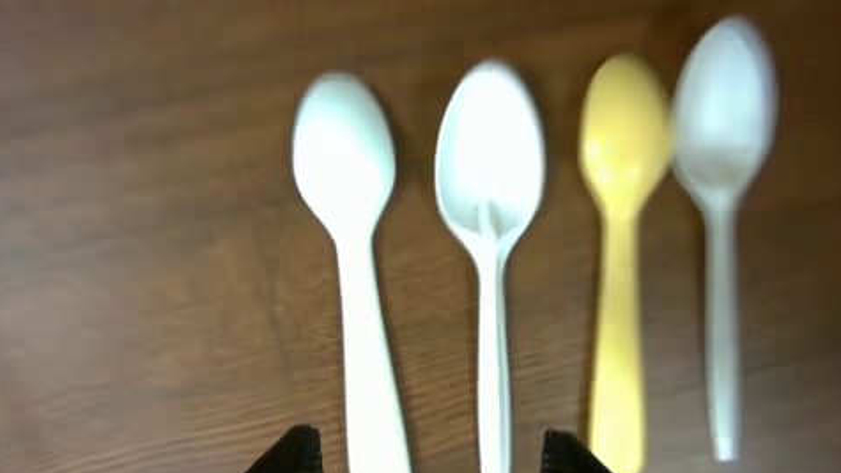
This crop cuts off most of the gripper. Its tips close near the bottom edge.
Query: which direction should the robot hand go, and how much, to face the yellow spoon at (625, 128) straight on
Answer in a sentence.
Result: I'd say 7 cm right and 2 cm up.
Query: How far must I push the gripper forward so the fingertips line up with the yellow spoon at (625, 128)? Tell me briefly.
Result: Approximately 13 cm.
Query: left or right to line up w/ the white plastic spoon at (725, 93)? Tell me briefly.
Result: Hmm, right.
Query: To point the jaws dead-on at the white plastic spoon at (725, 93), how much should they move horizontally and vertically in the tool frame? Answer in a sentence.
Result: Go 10 cm right and 4 cm up.
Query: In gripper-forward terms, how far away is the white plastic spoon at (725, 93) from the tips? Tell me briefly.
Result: Approximately 13 cm.
